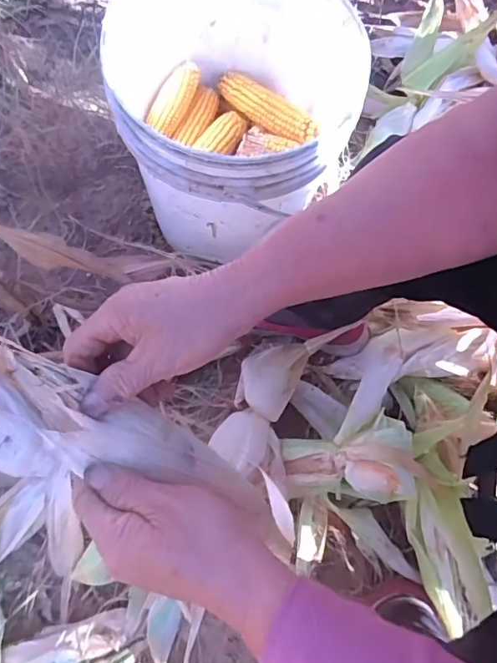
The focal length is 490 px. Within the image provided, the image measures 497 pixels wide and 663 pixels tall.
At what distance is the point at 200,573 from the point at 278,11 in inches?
25.78

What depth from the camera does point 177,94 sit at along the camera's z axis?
2.230ft

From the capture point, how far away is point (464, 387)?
723mm

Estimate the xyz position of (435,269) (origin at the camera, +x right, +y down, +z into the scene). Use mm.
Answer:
(128, -44, 331)

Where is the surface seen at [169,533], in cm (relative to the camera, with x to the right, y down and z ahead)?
(-4.3, 10.8, 28.1)

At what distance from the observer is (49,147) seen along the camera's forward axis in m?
0.862

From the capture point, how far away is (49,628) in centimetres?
71.7

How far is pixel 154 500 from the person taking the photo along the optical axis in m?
0.294

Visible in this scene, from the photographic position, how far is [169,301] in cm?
29.6

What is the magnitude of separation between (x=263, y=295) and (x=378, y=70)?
2.996 feet

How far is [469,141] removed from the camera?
0.293m

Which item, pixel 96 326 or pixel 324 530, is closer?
pixel 96 326

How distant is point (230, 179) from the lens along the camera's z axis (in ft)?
1.674

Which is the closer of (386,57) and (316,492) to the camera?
(316,492)

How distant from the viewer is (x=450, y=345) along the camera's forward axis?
0.726 m

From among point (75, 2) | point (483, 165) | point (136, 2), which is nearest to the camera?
point (483, 165)

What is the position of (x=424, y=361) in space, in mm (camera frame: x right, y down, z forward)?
(258, 40, 723)

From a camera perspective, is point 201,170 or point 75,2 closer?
point 201,170

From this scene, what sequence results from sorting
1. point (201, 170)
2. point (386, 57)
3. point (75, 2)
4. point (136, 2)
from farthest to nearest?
1. point (75, 2)
2. point (386, 57)
3. point (136, 2)
4. point (201, 170)

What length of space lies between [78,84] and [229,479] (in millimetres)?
939

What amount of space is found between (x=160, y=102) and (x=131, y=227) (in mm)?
245

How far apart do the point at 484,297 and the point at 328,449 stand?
29.7 centimetres

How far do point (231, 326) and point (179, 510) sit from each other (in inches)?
4.25
